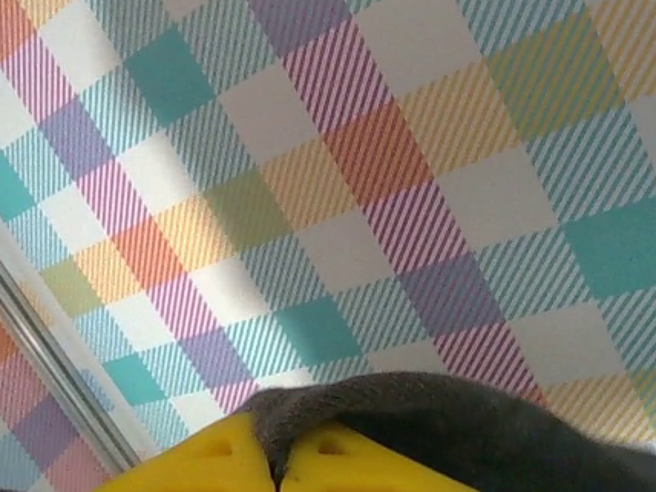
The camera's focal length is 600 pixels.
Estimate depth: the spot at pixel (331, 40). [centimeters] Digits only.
57.4
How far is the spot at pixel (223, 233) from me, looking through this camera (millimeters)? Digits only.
727
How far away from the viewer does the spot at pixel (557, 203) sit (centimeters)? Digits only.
58.5
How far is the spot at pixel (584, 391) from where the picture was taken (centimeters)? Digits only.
66.8
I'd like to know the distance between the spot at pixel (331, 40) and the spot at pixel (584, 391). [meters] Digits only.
0.450
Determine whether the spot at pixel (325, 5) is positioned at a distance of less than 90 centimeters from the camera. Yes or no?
Yes
